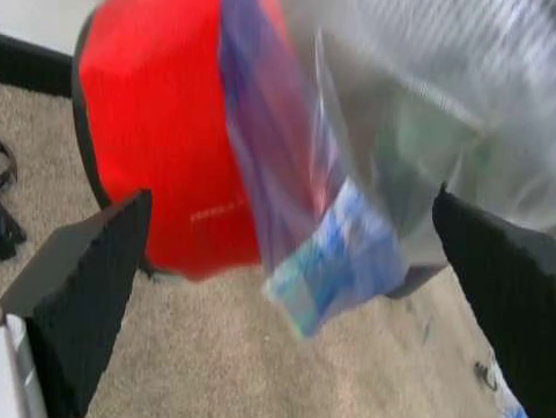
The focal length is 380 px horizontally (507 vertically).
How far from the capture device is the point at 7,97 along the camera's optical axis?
1.404 ft

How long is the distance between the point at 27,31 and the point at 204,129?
1.130ft

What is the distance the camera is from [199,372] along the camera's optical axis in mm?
457

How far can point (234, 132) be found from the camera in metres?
0.180

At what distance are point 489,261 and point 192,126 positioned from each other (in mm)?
144

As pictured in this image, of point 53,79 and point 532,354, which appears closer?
point 532,354

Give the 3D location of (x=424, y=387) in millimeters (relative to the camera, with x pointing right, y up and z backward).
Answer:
(300, -272, -781)

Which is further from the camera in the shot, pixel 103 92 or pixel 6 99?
pixel 6 99

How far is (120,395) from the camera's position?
38.0 cm

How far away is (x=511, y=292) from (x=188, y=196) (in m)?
0.158

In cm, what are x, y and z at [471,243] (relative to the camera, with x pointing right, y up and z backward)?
(5.7, -0.8, -11.4)

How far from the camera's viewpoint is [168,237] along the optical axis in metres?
0.229

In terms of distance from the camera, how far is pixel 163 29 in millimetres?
191

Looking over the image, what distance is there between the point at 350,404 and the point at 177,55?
1.770 ft

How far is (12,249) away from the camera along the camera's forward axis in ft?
1.189

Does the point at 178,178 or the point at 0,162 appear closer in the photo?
the point at 178,178

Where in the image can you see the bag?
(338, 264)

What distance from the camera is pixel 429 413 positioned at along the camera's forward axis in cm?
75.0
